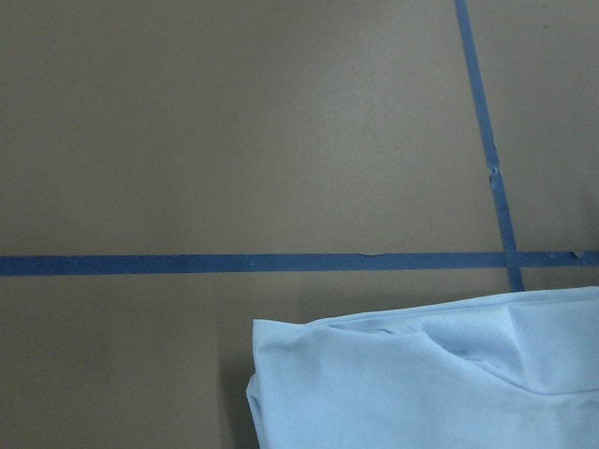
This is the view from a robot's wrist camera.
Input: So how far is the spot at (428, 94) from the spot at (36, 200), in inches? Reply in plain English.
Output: That's roughly 9.7 inches.
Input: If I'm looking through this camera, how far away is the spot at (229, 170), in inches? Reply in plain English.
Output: I'd say 9.9 inches.
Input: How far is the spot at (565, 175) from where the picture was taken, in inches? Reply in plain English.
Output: 12.0 inches.
